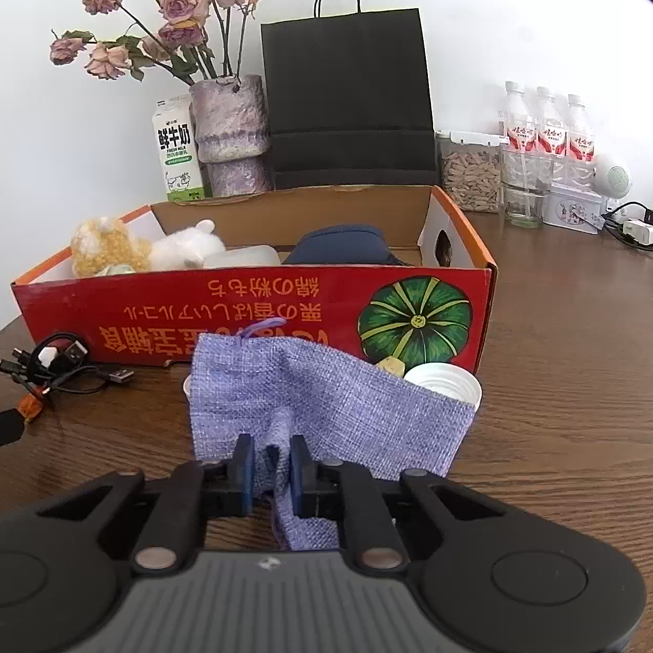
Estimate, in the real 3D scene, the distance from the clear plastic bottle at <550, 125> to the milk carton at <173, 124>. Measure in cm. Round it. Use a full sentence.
Measured point to point, the clear plastic bottle at <550, 125> and the milk carton at <173, 124> are 66 cm apart.
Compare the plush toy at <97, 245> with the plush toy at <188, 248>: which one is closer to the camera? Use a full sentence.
Of the plush toy at <97, 245> and the plush toy at <188, 248>, the one in front from the camera's view is the plush toy at <97, 245>.
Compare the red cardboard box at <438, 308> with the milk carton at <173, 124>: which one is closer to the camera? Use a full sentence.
Of the two, the red cardboard box at <438, 308> and the milk carton at <173, 124>, the one nearest the camera is the red cardboard box.
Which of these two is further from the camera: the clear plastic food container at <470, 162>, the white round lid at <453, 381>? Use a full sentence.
Between the white round lid at <453, 381> and the clear plastic food container at <470, 162>, the one that lies farther from the camera is the clear plastic food container.
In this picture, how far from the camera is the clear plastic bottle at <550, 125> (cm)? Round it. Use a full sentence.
From where the picture was taken, the clear plastic bottle at <550, 125> is about 43 cm away.
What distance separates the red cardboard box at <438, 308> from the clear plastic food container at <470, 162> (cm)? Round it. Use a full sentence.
The clear plastic food container at <470, 162> lies at a distance from the red cardboard box at <438, 308> of about 45 cm.
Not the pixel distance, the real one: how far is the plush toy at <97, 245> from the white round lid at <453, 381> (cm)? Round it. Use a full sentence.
Measured in 3D, the distance from the plush toy at <97, 245> to the white round lid at <453, 381> is 26 cm.
